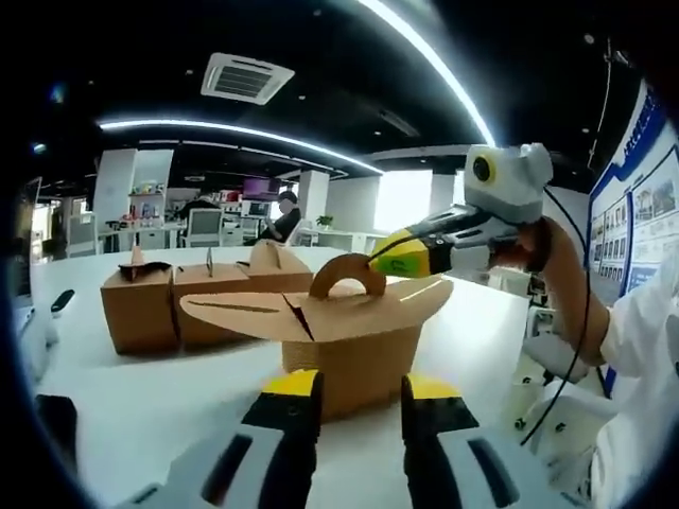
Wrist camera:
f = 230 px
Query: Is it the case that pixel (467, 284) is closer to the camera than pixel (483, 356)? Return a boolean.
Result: False
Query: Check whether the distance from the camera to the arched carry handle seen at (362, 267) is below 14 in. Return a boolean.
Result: True
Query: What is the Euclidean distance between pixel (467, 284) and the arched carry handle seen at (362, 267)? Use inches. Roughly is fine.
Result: Approx. 29 in.
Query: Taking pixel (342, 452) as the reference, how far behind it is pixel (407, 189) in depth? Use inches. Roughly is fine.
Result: Approx. 179 in.
